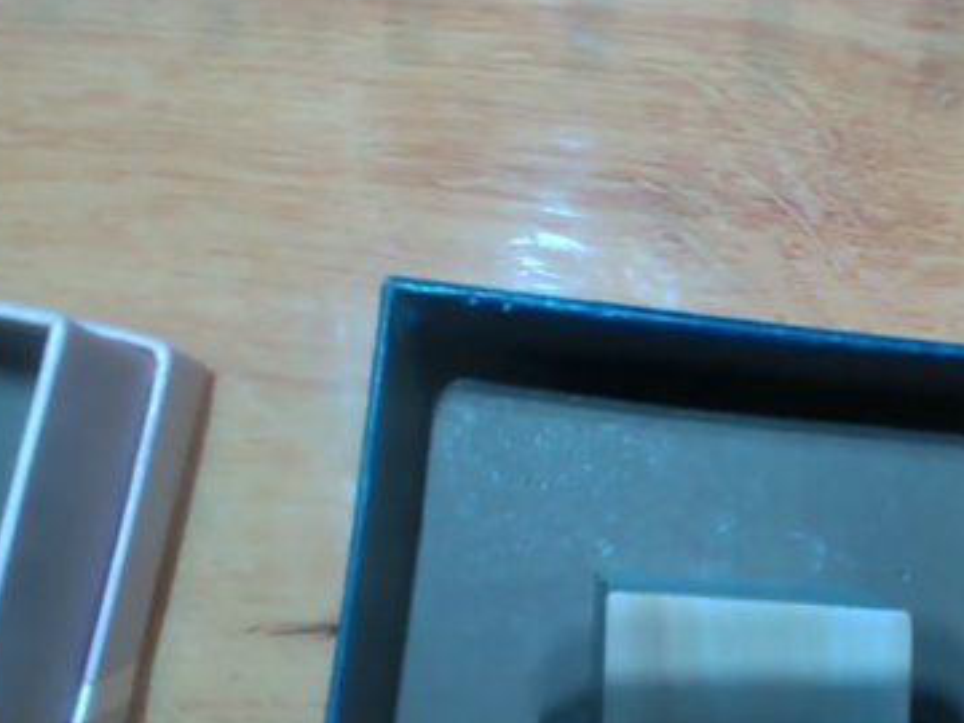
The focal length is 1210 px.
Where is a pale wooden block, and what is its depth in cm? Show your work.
Pixel: (729, 670)
Edges: (602, 668), (907, 679)
Span in pixels = sqrt((907 - 602)**2 + (679 - 668)**2) = 305 px
True span ~ 5.7 cm
Distance from the camera = focal length * true span / span in pixels = 1210 * 5.7 / 305 = 22.6 cm
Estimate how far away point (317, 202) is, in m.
0.301
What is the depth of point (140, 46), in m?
0.304
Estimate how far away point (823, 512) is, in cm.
28.9
